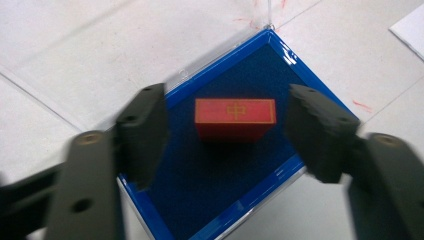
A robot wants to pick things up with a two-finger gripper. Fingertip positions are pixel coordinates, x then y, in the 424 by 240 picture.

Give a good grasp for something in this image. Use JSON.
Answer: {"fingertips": [[225, 166], [229, 94]]}

